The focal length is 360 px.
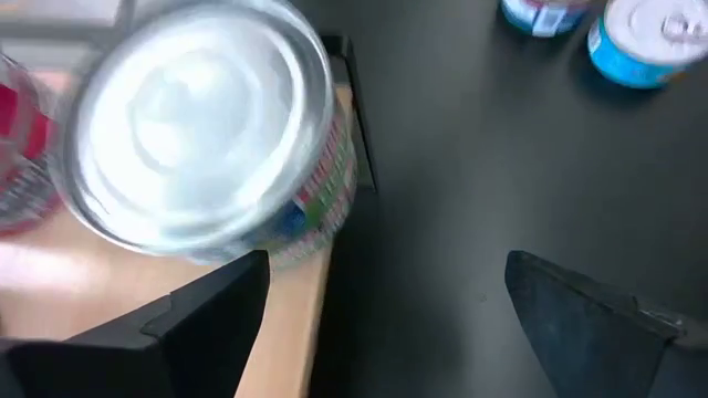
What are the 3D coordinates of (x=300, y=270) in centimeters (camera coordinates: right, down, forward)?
(-2.4, 2.8, 14.9)

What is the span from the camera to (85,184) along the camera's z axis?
10.5 cm

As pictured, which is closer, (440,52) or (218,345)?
(218,345)

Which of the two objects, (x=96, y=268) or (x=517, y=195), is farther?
(x=517, y=195)

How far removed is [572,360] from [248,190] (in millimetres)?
91

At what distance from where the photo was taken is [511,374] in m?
0.257

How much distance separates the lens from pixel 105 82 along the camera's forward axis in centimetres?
11.2

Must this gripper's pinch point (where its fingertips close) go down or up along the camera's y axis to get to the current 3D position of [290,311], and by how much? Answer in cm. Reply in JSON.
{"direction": "down", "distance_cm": 2.5}

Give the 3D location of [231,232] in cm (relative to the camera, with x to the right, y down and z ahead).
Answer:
(-3.5, 0.8, 10.0)

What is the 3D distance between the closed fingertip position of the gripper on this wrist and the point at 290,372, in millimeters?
66

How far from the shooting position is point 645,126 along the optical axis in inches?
11.50

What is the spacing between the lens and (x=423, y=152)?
311 mm

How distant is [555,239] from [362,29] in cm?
26.1

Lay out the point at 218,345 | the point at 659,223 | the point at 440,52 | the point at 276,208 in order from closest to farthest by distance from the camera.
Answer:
1. the point at 218,345
2. the point at 276,208
3. the point at 659,223
4. the point at 440,52

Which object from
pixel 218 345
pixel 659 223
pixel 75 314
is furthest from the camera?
pixel 659 223

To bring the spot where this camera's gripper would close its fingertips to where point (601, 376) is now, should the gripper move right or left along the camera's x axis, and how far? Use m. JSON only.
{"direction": "right", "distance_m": 0.039}

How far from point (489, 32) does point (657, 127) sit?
0.163m

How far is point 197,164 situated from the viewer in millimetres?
103

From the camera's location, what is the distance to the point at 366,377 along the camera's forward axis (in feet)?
0.884

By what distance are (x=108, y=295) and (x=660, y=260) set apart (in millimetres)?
353

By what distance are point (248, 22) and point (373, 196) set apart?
21.0 centimetres

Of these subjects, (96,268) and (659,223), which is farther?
(659,223)

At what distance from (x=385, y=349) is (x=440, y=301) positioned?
0.185 ft

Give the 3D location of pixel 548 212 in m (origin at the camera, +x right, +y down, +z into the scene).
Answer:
(0.152, 0.008, 0.284)

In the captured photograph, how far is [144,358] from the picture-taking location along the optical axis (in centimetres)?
5.3

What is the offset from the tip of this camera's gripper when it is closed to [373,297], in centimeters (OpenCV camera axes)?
(0.3, 5.7, 17.5)

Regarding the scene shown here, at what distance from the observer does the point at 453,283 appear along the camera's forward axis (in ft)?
0.916
